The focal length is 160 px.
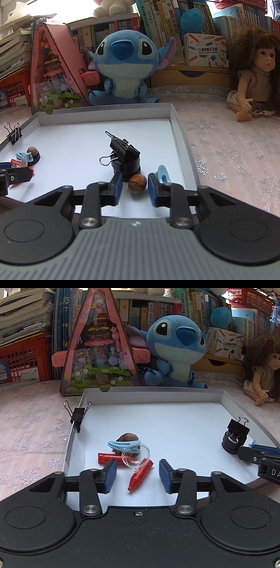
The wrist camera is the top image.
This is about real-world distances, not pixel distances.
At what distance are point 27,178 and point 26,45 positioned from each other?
1.473 feet

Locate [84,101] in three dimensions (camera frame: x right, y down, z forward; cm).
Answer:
(-13.1, -9.2, 35.6)

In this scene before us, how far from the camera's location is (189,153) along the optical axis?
178 millimetres

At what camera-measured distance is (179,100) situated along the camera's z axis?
390 millimetres

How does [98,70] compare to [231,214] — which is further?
[98,70]

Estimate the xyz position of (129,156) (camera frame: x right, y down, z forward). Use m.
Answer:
(-0.011, 0.017, 0.170)

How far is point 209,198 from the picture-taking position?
0.07m

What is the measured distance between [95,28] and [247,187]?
52.6 cm

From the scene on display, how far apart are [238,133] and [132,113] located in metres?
0.21

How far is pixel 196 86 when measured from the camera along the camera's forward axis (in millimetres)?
407

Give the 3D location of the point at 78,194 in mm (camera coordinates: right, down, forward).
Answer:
(-34, 31, 81)

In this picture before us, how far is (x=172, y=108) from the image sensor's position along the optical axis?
0.937ft

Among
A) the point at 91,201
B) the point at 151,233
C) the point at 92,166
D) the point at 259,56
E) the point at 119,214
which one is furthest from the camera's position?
the point at 259,56

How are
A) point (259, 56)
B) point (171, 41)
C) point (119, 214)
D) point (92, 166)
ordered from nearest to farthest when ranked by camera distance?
point (119, 214), point (92, 166), point (259, 56), point (171, 41)

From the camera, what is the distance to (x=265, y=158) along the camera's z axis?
19.5cm

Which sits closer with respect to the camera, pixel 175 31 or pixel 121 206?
pixel 121 206

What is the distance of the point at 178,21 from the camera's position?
37.9 centimetres

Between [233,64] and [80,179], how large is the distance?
41.5cm

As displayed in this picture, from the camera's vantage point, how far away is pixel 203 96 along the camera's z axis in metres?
0.39

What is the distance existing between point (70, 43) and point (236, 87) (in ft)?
1.49

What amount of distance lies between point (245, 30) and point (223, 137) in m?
0.26

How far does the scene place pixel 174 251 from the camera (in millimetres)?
41

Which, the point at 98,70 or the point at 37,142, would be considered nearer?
the point at 37,142
